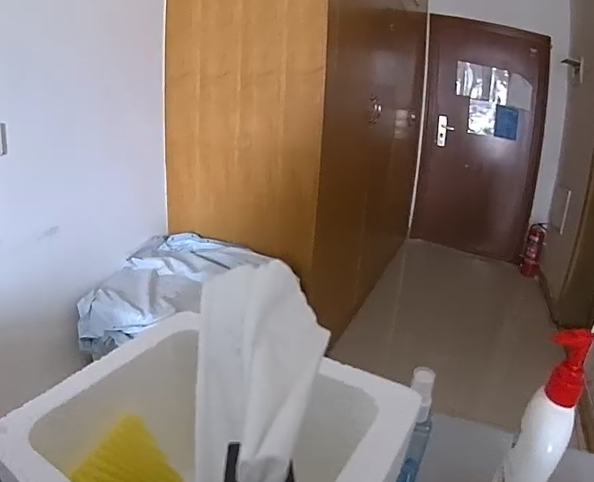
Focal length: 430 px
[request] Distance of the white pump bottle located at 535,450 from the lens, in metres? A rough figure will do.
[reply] 0.24 metres
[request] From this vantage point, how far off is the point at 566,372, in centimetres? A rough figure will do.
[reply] 24 centimetres
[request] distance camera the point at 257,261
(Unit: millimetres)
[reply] 1404 millimetres
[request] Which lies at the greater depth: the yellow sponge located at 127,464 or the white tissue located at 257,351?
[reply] the yellow sponge
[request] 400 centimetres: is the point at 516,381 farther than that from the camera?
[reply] no
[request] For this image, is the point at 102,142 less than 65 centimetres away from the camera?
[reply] no
